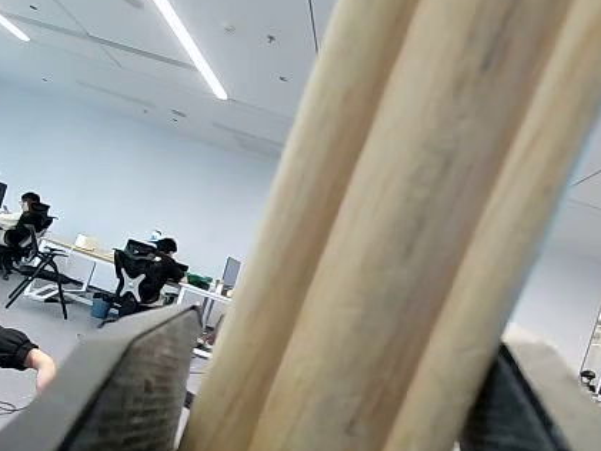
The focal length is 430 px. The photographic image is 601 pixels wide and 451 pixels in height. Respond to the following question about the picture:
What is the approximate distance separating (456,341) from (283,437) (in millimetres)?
32

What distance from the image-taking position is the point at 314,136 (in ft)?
0.242

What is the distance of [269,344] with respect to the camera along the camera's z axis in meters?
0.071

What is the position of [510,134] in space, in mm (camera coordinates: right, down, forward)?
(32, -13, 67)

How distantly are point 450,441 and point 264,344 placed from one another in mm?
35

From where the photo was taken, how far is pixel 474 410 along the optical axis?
0.241 feet

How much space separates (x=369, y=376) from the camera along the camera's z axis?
2.63 inches

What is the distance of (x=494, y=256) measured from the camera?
67 millimetres

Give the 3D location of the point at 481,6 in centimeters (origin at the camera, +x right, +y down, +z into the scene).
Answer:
(2.5, -3.0, 6.4)

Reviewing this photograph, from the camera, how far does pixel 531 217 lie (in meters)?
0.067

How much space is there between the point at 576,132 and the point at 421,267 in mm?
30

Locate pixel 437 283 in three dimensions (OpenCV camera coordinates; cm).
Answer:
(2.2, 0.9, 6.7)

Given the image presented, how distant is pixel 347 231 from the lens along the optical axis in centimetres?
6.9

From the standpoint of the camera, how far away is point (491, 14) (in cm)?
6.4

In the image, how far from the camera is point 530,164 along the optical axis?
6.7 cm

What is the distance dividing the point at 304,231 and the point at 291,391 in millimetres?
27
